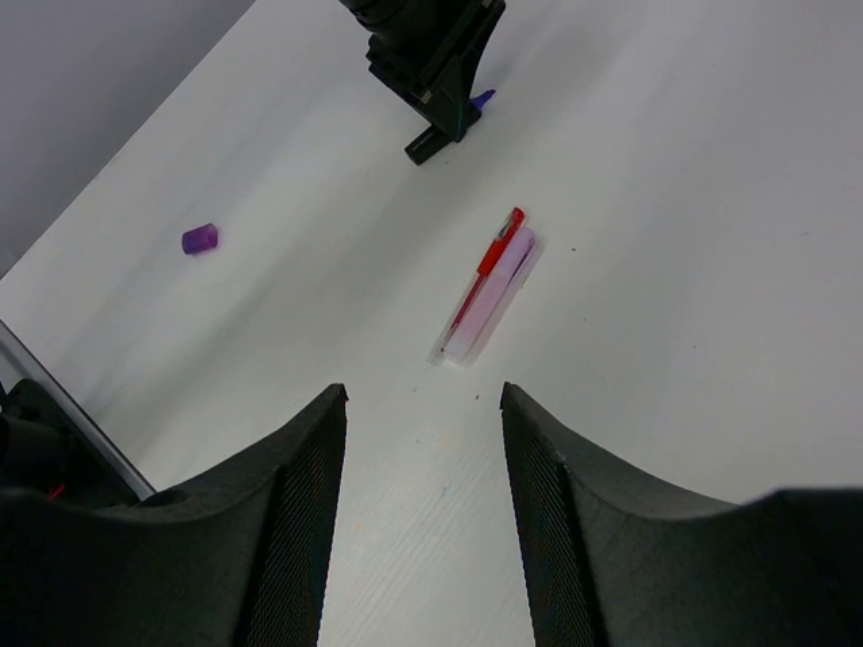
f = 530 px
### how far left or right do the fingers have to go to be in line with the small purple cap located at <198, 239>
left 21.8cm

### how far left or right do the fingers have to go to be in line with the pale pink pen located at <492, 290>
right 5.2cm

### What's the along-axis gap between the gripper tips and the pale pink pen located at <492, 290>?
approx. 20.0cm

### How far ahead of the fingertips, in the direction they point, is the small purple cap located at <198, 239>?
approx. 31.3cm

